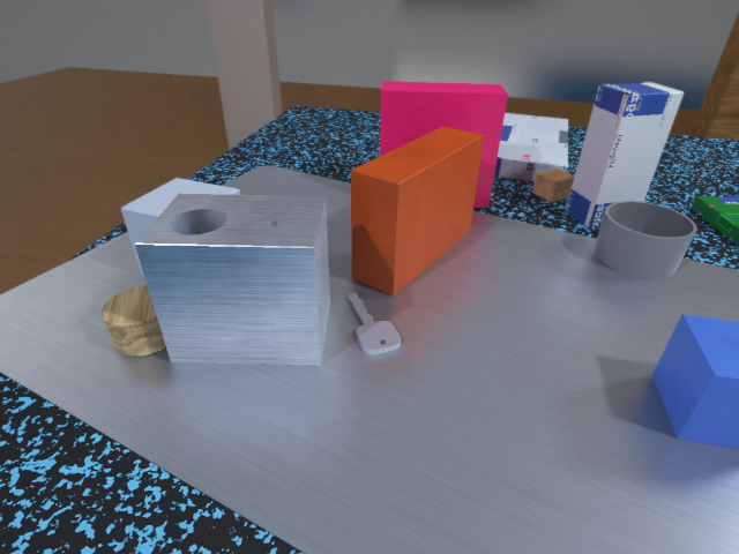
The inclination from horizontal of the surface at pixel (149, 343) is 90°.
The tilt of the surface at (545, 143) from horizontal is 0°.
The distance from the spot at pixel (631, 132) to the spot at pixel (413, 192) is 19.4cm.
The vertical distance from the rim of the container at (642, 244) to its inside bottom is 2.9cm.
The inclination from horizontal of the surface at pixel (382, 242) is 90°.
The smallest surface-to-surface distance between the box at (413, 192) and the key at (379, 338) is 1.5cm.
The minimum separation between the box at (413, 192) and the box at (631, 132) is 10.1cm.
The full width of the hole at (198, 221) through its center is 2.8cm.
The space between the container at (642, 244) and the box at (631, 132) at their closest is 2.1cm.
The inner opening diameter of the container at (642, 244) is 5.5cm.
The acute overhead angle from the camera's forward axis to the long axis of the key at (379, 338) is 22°.
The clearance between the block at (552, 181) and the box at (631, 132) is 1.7cm.
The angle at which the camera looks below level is 34°.
